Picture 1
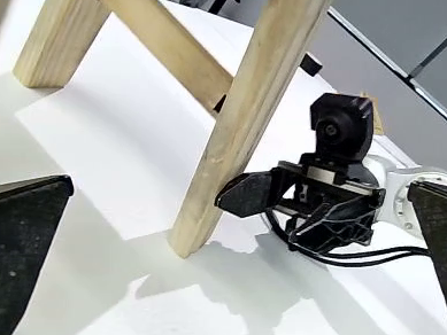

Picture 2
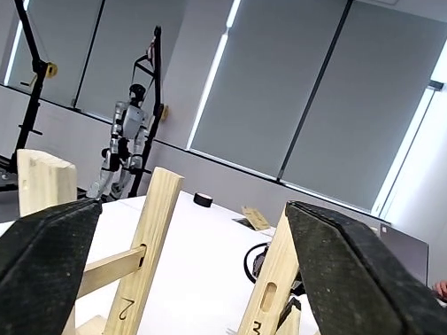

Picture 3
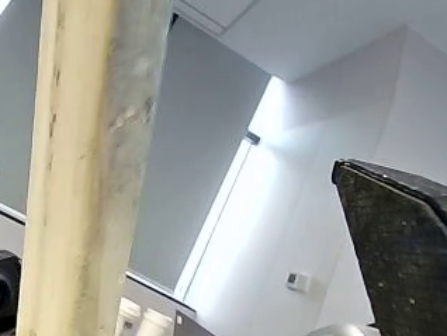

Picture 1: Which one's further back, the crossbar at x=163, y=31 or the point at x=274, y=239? The point at x=274, y=239.
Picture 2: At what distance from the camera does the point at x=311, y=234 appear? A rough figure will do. Approx. 8 cm.
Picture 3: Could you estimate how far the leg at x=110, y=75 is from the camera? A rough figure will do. Approx. 8 cm.
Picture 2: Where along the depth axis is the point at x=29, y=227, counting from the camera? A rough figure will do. Approx. 6 cm.
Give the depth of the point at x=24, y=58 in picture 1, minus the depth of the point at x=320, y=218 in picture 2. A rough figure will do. 19 cm.
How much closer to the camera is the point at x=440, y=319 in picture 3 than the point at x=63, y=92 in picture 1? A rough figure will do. 23 cm.
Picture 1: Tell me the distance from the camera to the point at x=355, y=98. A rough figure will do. Approx. 25 cm.
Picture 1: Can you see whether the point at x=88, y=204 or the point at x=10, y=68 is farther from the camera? The point at x=10, y=68.
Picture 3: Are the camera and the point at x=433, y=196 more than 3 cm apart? Yes.
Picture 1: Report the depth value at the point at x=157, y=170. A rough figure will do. Approx. 30 cm.
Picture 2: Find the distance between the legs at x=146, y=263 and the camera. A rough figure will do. Approx. 28 cm.
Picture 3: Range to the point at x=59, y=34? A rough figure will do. Approx. 8 cm.
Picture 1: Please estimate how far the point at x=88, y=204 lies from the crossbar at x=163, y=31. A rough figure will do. Approx. 13 cm.
